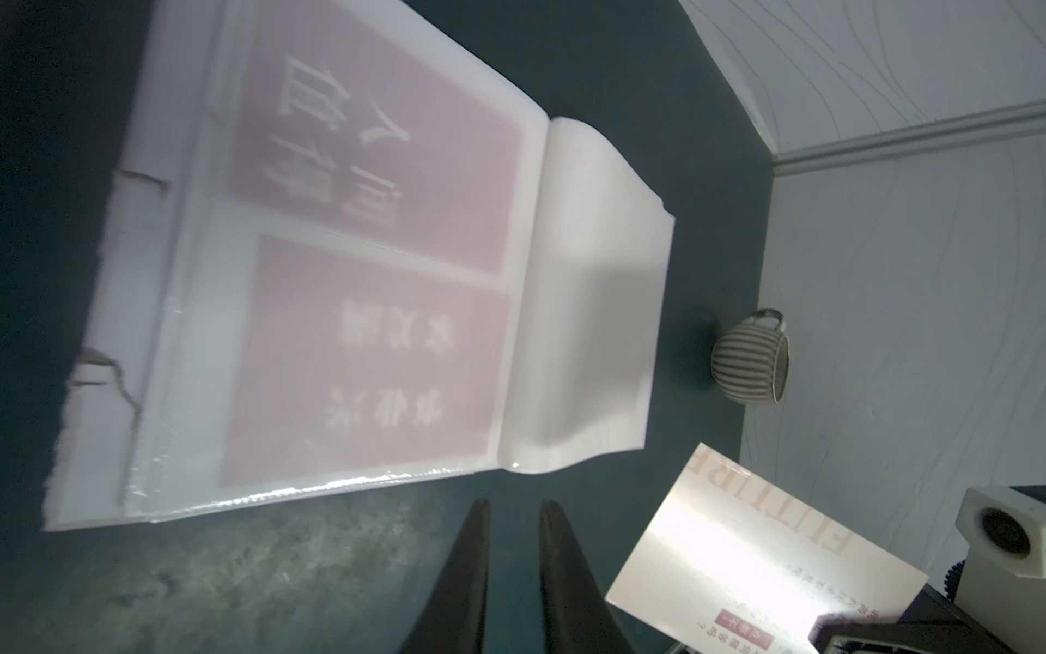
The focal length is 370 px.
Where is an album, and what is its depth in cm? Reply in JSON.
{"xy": [368, 255], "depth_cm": 18.0}
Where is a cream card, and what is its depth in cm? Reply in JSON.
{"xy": [753, 560], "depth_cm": 20.3}
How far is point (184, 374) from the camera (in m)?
0.138
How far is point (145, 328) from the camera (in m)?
0.132
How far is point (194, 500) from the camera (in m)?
0.144
